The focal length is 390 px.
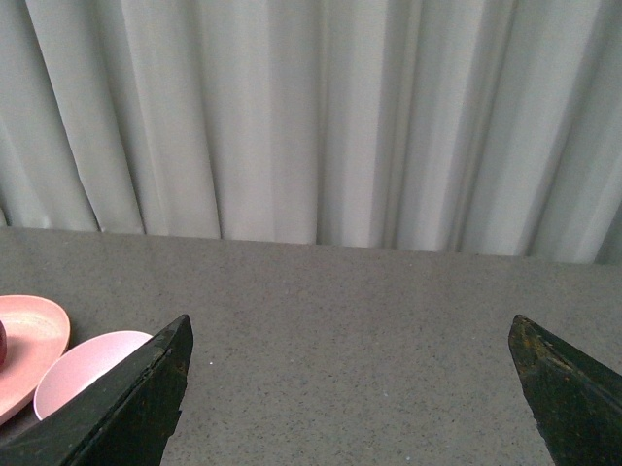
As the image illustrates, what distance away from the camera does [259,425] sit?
39.5cm

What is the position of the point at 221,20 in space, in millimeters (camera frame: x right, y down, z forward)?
(-124, -298, 528)

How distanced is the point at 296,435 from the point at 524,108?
0.548m

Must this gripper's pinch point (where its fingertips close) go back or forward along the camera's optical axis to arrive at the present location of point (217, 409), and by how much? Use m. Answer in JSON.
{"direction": "forward", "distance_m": 0.311}

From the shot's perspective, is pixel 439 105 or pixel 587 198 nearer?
pixel 439 105

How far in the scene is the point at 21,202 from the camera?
710 millimetres

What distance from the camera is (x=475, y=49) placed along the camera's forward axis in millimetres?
522

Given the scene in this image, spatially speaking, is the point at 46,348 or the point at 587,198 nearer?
the point at 46,348

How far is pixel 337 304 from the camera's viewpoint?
558 mm

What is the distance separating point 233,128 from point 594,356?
588 millimetres

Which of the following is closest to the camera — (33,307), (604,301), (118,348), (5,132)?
(118,348)

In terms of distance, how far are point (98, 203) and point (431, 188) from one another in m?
0.575

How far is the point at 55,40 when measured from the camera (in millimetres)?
525

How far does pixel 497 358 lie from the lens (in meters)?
0.472

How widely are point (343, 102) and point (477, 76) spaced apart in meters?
0.194

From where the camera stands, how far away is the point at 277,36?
1.711 feet

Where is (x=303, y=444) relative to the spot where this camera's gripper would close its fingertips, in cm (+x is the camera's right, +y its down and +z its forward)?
(-1.6, 18.1, 27.7)

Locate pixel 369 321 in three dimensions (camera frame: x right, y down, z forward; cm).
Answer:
(7.9, 11.4, 52.6)

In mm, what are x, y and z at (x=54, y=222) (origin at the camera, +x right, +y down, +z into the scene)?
(-481, -28, 719)

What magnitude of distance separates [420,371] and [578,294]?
1.026 ft

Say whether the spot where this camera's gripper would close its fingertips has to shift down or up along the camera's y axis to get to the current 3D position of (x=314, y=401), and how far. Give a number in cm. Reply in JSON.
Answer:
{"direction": "down", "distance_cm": 15.6}

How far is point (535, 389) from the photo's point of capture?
0.292 ft

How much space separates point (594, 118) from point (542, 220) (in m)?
0.187

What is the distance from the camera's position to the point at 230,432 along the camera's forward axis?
387 millimetres

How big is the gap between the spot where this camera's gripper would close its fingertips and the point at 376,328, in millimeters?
434

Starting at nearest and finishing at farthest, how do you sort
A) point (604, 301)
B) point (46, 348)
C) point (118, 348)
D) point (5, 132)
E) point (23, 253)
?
point (118, 348) < point (46, 348) < point (604, 301) < point (5, 132) < point (23, 253)

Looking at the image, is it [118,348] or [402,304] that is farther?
[402,304]
